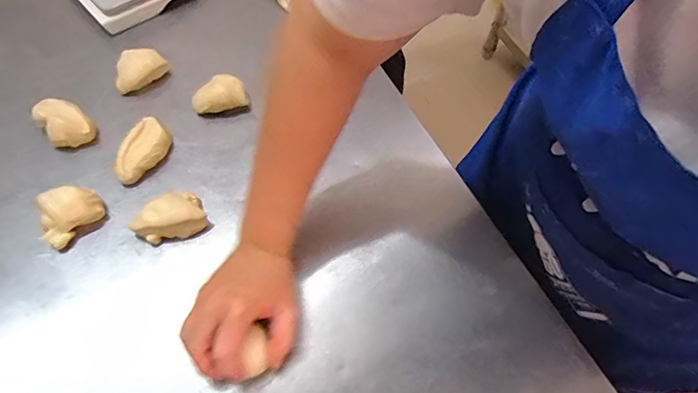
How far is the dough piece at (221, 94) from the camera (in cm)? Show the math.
Opposite edges: (191, 103), (246, 91)
Actual size ≈ 7.3 cm
Size in pixels = √((246 - 191)² + (103 - 91)²) = 56 px
Focal length ≈ 460 px
Distance = focal length × actual size / size in pixels = 460 × 7.3 / 56 = 60.0 cm
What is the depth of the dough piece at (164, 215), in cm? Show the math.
Opposite edges: (130, 229), (200, 199)
Actual size ≈ 8.4 cm
Size in pixels = √((200 - 130)² + (229 - 199)²) = 76 px
Distance = focal length × actual size / size in pixels = 460 × 8.4 / 76 = 50.8 cm
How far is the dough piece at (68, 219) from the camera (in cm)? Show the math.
Opposite edges: (41, 238), (98, 194)
Actual size ≈ 7.9 cm
Size in pixels = √((98 - 41)² + (238 - 194)²) = 72 px
Distance = focal length × actual size / size in pixels = 460 × 7.9 / 72 = 50.5 cm
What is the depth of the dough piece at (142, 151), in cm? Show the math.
Opposite edges: (115, 173), (165, 127)
Actual size ≈ 8.2 cm
Size in pixels = √((165 - 115)² + (173 - 127)²) = 68 px
Distance = focal length × actual size / size in pixels = 460 × 8.2 / 68 = 55.5 cm
